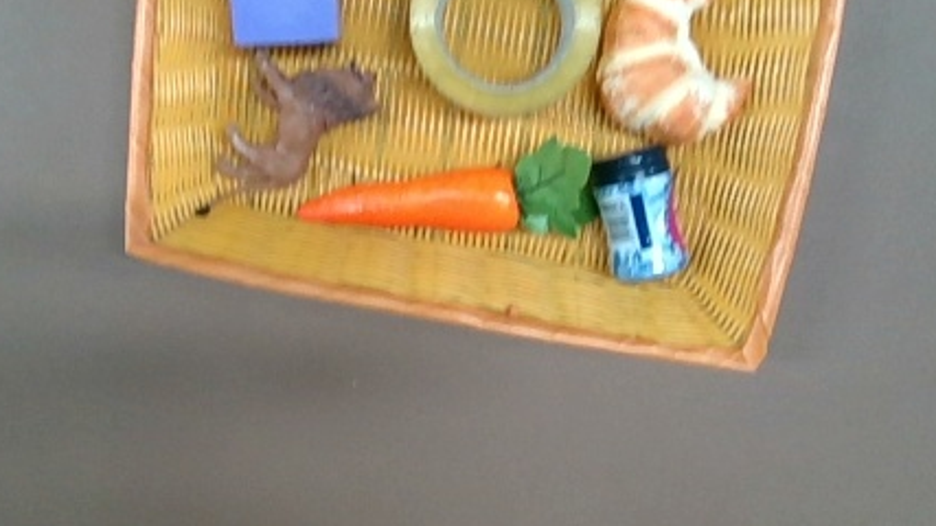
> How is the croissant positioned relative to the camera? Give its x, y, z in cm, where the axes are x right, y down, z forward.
(13.6, -10.5, 49.9)
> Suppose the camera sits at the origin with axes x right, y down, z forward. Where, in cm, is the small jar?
(12.1, -4.9, 51.0)
